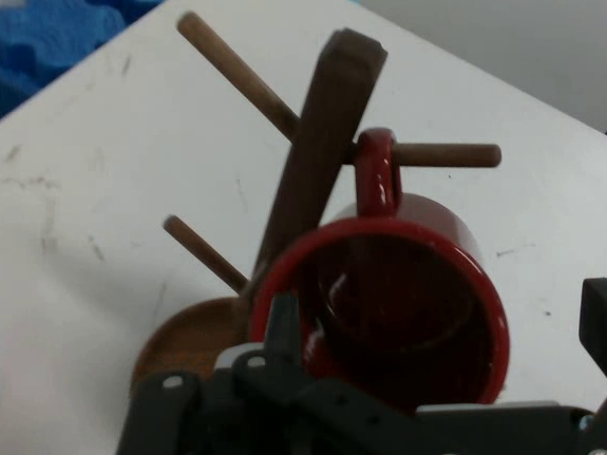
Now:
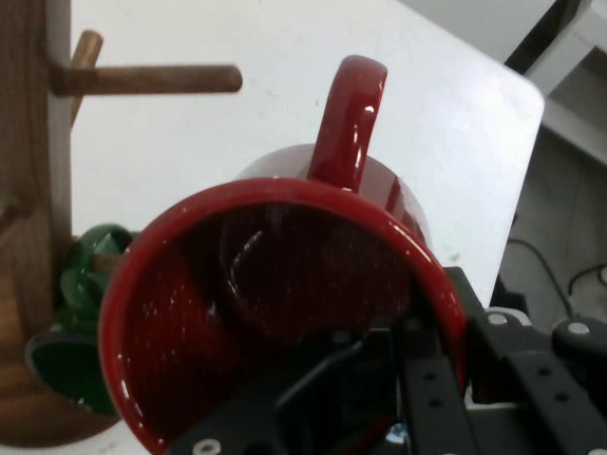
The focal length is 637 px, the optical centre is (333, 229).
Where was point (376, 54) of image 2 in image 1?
[494, 132]
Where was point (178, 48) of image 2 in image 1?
hidden
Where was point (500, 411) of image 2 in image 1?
on the gripper
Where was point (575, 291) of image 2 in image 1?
out of view
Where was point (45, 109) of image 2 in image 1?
[335, 174]
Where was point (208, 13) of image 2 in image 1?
hidden
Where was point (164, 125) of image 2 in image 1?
hidden
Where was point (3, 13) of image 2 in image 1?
[337, 101]
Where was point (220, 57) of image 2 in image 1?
hidden
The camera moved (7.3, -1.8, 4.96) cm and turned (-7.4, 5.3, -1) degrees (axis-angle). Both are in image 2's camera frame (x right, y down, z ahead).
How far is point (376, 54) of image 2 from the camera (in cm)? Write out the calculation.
In image 1: (494, 132)
Lens distortion: small
With the camera's turn undone = (494, 132) rotated by (7.4, -5.3, 1) degrees = (438, 51)
Disparity in x = 438 - 376 = 62 px
Pixels from centre = 438 - 333 = 105 px
Depth = (focal length * move right - pixels from centre * move ahead) / disparity = (637 * 7.3 - 105 * 4.96) / 62 = (4650.1 - 520.8) / 62 = 4129.3 / 62 = 66.6 cm
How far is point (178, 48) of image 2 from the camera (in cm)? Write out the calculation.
In image 1: hidden, so can't triangulate
Estimated depth ≈ 56.8 cm
